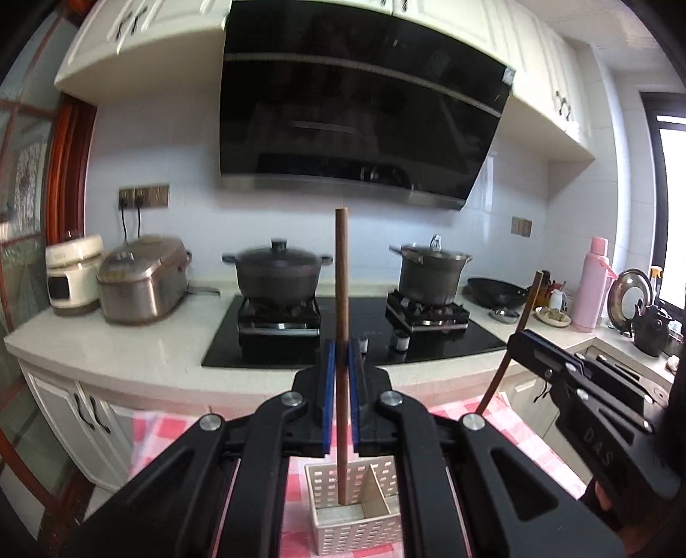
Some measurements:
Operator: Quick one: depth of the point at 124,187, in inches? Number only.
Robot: 30
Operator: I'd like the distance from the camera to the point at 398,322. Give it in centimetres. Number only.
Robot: 78
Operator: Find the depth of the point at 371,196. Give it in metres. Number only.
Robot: 0.97
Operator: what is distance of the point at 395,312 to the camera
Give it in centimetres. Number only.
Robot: 83
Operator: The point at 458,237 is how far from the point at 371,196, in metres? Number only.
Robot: 0.45
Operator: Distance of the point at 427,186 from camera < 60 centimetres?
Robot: no
